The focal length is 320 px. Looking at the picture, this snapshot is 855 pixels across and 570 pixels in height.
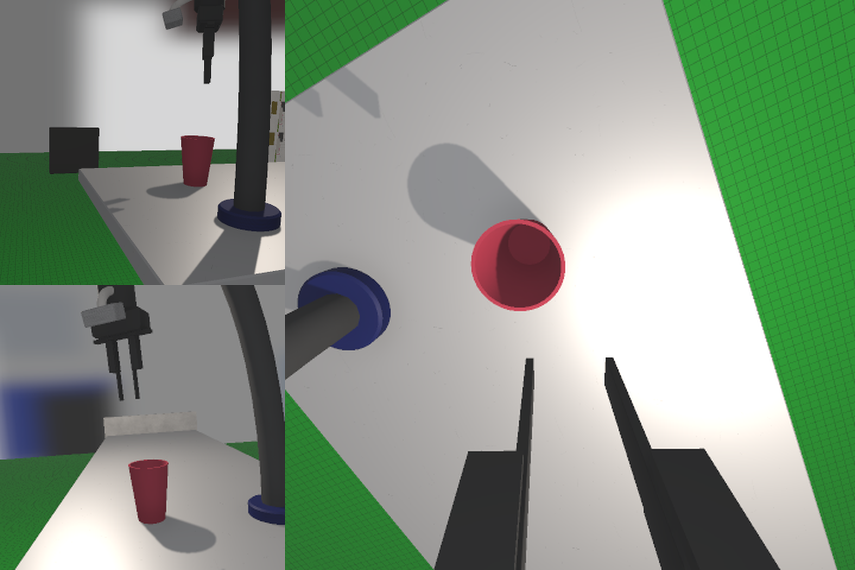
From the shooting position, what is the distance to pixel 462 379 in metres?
0.368

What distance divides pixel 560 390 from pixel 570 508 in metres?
0.187

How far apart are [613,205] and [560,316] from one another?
0.129m

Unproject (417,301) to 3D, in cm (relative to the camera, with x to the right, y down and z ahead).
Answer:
(-16.7, 1.9, 33.7)

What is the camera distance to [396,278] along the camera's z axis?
1.077ft

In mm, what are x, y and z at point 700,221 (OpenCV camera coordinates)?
(126, -62, 323)

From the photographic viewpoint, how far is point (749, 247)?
3.393 ft

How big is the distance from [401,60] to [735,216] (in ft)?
3.206

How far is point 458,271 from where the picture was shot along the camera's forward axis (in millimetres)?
329

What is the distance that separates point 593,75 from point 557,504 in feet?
1.650

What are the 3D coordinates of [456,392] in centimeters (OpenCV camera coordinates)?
(-13.6, 12.9, 37.3)

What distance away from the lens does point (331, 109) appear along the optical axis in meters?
0.278

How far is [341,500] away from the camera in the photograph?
1306 millimetres

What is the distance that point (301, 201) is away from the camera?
11.84 inches

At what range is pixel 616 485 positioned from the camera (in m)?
0.423

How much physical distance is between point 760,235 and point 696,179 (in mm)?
852

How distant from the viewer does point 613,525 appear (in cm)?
44.5
